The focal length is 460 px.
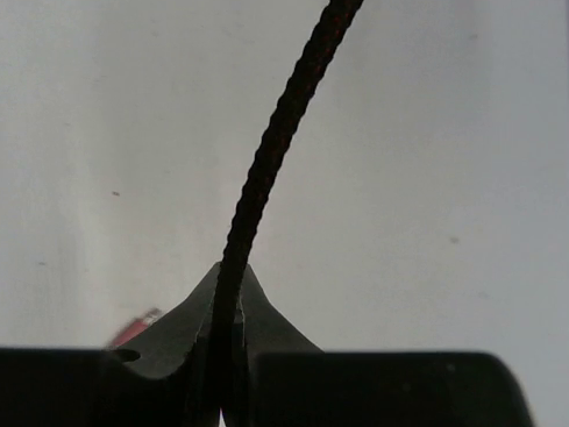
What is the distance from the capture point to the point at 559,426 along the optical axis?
20.12 inches

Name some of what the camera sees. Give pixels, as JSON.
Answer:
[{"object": "cord", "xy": [297, 87]}]

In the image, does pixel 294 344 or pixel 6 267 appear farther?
pixel 6 267

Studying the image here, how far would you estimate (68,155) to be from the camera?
11.07 inches

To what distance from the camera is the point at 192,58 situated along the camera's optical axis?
12.58 inches

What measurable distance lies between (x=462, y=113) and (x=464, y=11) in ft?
0.32

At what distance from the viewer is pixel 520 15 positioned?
1.568 ft

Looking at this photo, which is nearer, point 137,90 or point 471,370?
point 471,370

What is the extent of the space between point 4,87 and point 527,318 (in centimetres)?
51.1

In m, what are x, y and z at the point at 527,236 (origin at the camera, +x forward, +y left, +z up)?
(0.483, -0.249, -0.024)

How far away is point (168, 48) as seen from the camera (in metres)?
0.31

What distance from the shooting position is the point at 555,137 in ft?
1.65

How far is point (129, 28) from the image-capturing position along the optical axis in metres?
0.30

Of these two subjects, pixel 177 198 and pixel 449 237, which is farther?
pixel 449 237

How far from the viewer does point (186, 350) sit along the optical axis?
2.97 inches

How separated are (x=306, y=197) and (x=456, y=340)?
0.691 feet

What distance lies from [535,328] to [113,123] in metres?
0.46

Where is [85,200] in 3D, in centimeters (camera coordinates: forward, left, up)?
(28.6, 12.9, 0.8)
